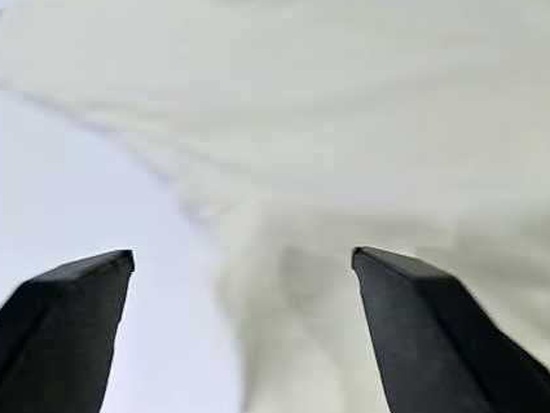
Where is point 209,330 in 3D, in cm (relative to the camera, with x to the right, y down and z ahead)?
(-3.4, 6.3, 19.2)

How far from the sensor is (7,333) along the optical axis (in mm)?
58

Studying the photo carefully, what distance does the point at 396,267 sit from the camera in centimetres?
7.8

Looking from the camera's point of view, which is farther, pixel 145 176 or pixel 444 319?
pixel 145 176

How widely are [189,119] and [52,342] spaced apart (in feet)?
0.696

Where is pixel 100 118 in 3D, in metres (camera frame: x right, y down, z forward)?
(-0.123, -0.061, 0.286)

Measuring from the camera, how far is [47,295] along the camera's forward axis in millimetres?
66

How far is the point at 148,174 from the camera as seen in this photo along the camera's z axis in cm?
25.0

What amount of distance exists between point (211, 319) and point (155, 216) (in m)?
0.075

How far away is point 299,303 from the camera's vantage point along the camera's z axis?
0.184m

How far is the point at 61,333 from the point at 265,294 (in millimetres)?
133

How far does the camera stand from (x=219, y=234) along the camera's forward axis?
0.214 m

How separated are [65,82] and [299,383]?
28.4cm

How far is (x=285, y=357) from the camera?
17.6cm

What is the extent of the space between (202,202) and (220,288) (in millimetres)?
54

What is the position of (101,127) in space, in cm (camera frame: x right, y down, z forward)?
(-12.1, -5.4, 28.1)

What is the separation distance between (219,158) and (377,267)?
0.167 meters

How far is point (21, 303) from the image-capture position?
64 millimetres

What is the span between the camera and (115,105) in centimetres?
28.6

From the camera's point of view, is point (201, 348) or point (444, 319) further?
point (201, 348)
